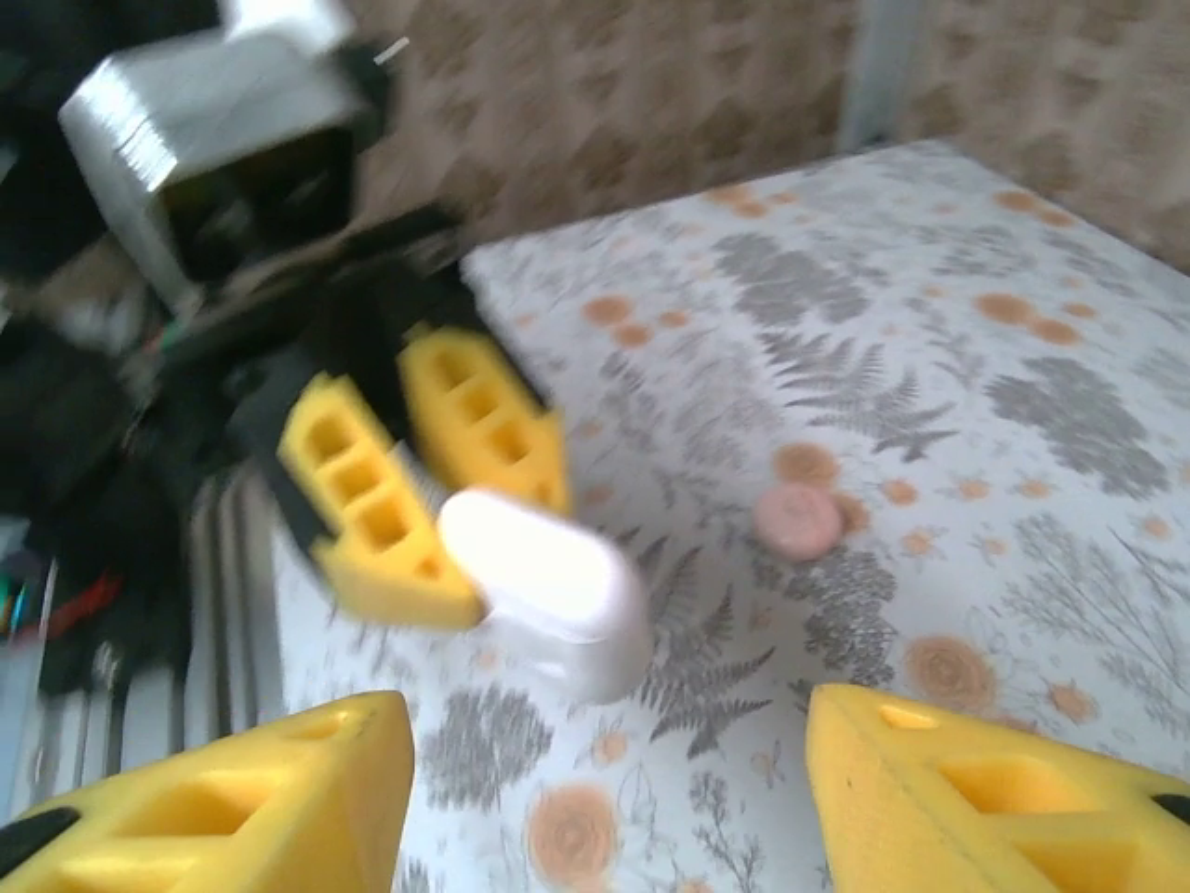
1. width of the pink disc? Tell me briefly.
The width of the pink disc is 4.8 cm.
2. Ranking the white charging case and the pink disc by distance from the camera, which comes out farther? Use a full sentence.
Given the white charging case and the pink disc, the farther one from the lens is the pink disc.
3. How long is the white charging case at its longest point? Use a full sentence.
The real-world length of the white charging case comes to approximately 5.8 cm.
